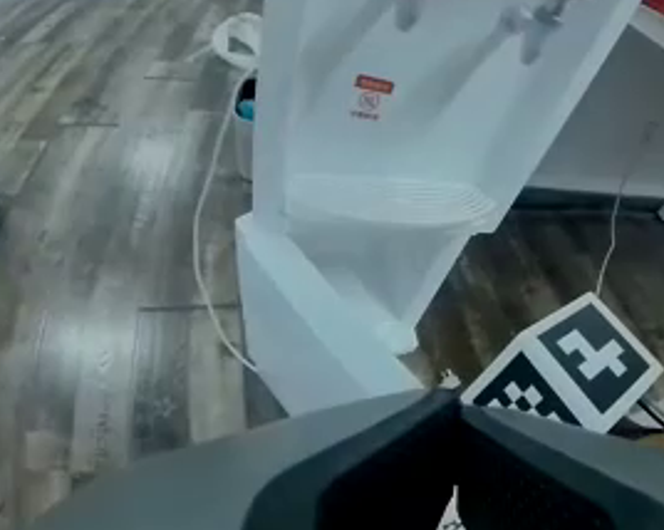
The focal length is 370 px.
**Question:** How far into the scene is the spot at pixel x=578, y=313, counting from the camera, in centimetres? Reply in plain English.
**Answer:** The spot at pixel x=578, y=313 appears at a camera distance of 16.8 centimetres.

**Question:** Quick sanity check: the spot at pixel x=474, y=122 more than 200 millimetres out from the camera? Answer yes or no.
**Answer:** Yes.

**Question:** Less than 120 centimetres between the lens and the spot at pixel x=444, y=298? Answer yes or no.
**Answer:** Yes.

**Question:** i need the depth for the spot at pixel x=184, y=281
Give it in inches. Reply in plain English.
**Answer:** Measured from the camera, the spot at pixel x=184, y=281 is 31.8 inches away.

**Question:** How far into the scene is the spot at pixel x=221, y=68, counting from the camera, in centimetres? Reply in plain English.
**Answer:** From the lens, the spot at pixel x=221, y=68 is about 136.0 centimetres away.

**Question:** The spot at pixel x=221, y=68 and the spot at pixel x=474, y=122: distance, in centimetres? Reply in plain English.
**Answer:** As the crow flies, the spot at pixel x=221, y=68 to the spot at pixel x=474, y=122 is 131.1 centimetres.

